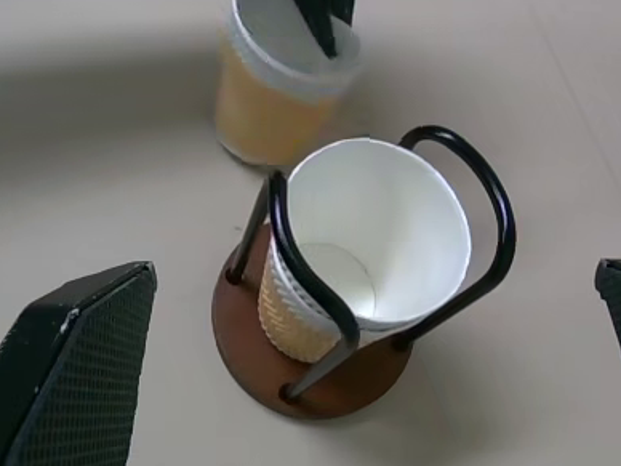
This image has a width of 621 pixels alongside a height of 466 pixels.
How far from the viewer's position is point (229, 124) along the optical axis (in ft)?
1.081

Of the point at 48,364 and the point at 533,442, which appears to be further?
the point at 533,442

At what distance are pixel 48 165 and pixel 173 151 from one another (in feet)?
0.210

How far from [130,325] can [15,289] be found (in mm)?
235

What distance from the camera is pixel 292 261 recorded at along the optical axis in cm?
20.3

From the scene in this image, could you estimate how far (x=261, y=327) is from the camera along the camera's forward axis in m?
0.313

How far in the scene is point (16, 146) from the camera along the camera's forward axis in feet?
1.065

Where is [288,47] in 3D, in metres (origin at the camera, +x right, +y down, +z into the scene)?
(-0.010, -0.089, 0.301)

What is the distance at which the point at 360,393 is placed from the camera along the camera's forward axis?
310 millimetres

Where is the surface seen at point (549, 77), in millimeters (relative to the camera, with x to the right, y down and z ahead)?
(162, -105, 424)

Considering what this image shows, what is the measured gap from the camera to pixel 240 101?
0.308 m

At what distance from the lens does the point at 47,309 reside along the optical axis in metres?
0.076

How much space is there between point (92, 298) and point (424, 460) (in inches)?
10.50

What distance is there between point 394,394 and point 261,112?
0.155m

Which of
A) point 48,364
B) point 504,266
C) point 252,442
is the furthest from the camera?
point 252,442

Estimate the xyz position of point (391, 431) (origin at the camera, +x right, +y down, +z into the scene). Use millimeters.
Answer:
(40, 97, 312)

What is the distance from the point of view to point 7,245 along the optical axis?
304 millimetres

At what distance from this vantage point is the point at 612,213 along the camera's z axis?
1.298 ft

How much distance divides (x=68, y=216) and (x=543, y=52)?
12.82 inches

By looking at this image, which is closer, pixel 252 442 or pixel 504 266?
pixel 504 266

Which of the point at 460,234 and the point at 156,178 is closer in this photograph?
the point at 460,234

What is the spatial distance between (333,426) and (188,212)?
5.16 inches

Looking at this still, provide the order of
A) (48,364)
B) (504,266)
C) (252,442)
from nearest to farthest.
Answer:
(48,364), (504,266), (252,442)
